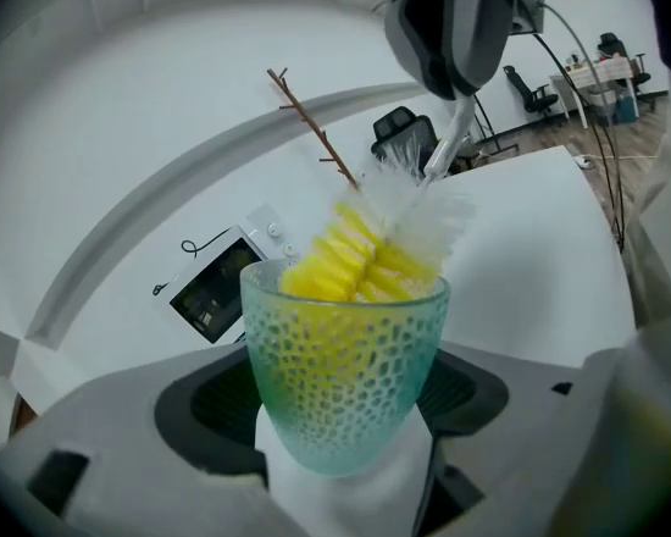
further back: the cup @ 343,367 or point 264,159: point 264,159
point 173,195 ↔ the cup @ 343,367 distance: 43.1 in
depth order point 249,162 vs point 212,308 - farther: point 249,162
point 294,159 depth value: 39.2 in
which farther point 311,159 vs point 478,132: point 478,132
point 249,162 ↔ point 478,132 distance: 141.7 in
